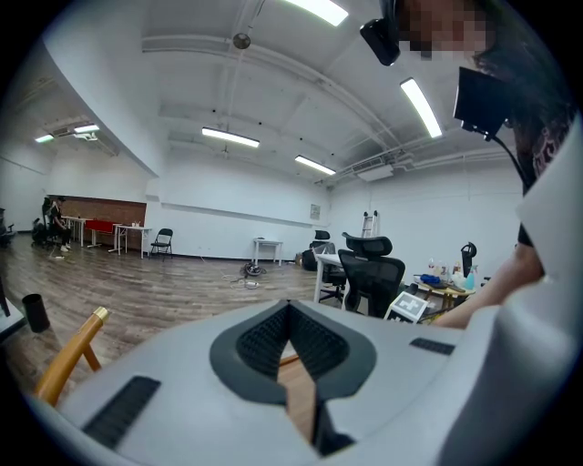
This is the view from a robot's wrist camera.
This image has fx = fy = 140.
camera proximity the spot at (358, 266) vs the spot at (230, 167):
spot at (358, 266)
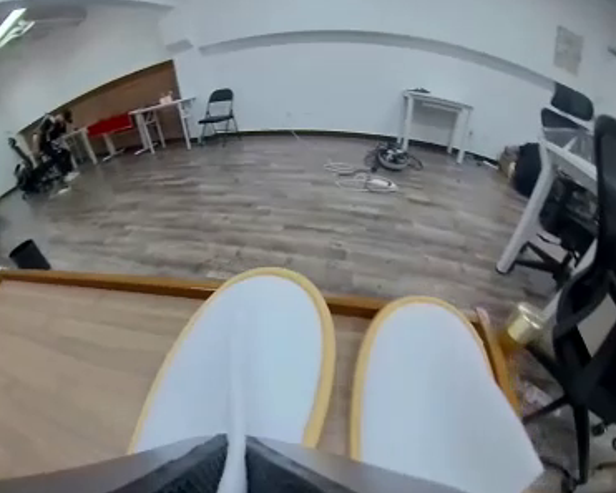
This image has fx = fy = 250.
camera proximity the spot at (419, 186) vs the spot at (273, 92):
spot at (419, 186)
